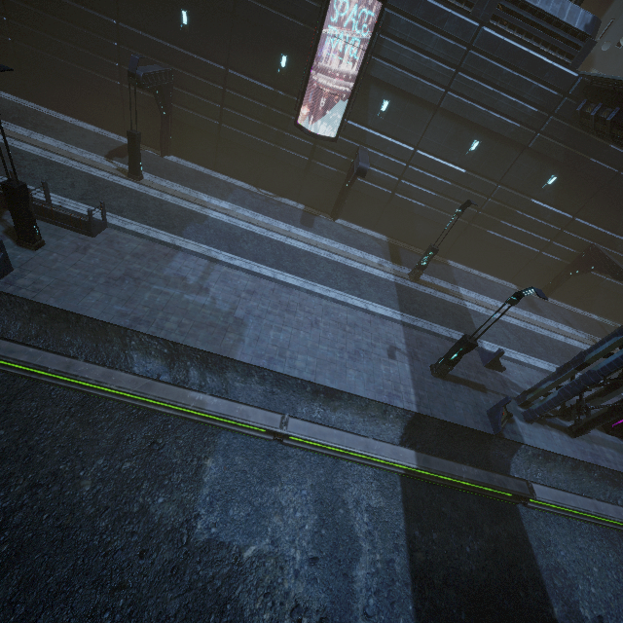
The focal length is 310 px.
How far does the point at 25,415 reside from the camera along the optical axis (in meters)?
8.95

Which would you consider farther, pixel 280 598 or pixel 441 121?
pixel 441 121

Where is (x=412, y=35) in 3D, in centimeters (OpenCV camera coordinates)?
(514, -1409, 1590)

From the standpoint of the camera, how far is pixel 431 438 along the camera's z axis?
1260cm

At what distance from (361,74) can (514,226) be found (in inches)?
562

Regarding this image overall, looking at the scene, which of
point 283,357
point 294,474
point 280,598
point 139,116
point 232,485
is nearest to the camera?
point 280,598

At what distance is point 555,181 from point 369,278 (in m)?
13.7

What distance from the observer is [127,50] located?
57.3 ft

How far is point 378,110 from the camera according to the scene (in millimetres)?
18328

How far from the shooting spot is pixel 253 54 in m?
17.2

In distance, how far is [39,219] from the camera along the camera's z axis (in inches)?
508

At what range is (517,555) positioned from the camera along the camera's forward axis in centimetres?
1080

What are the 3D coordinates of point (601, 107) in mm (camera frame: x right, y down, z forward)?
(14265, -10045, 15344)

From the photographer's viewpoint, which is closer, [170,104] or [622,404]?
[622,404]

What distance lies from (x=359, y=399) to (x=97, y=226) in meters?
13.1

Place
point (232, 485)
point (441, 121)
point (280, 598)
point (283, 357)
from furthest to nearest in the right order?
point (441, 121)
point (283, 357)
point (232, 485)
point (280, 598)

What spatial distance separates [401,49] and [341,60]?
3198mm

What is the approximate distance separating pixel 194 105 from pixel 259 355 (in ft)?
54.7

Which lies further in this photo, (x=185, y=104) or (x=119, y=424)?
(x=185, y=104)

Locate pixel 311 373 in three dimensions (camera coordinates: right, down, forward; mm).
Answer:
(-19, 2381, 12000)

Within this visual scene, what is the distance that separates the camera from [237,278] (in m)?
14.4

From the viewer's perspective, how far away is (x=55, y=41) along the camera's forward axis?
17500 millimetres

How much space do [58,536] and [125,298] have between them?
7247mm
